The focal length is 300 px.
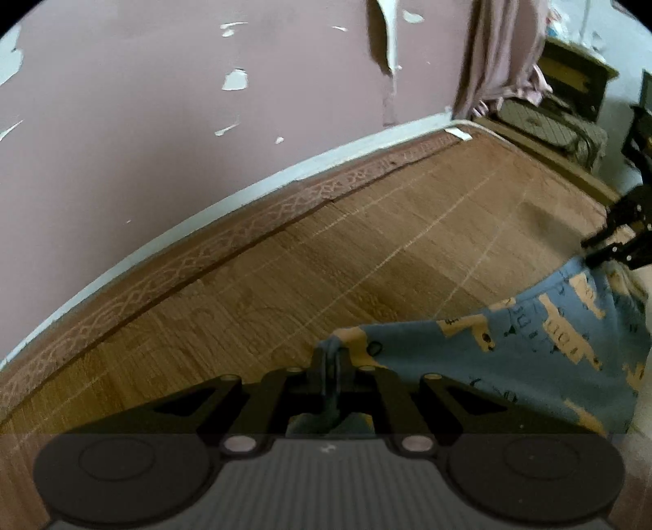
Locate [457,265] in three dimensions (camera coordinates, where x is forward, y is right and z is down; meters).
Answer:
(0.257, 0.116, -0.013)

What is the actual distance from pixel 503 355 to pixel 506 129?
0.606 meters

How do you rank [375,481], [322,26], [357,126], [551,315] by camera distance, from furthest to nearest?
[357,126], [322,26], [551,315], [375,481]

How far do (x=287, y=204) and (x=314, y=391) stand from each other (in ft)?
0.740

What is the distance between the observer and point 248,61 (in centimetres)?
23.2

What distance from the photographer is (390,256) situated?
0.845ft

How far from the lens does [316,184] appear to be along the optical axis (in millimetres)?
316

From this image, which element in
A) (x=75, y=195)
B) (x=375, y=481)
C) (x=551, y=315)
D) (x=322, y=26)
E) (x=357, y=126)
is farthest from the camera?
(x=357, y=126)

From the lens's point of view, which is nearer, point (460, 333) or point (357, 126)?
point (460, 333)

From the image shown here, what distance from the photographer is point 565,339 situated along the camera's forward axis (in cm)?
20.3

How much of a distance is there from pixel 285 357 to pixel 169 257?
135 millimetres

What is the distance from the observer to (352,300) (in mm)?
223

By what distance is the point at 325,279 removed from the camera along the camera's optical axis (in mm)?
234

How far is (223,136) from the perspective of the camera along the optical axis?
264 millimetres

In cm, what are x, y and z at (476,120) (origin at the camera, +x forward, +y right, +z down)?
(57.5, 34.1, -37.1)

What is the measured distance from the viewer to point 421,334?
0.198 metres

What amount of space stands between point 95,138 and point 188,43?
0.111 meters

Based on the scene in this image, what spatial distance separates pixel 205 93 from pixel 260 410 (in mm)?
271

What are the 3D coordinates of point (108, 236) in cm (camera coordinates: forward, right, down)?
(22.1, -20.1, -4.0)

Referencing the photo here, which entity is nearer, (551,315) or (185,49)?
(185,49)

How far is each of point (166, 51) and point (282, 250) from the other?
207 millimetres

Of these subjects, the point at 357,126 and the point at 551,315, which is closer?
the point at 551,315

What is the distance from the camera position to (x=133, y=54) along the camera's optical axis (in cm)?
15.0
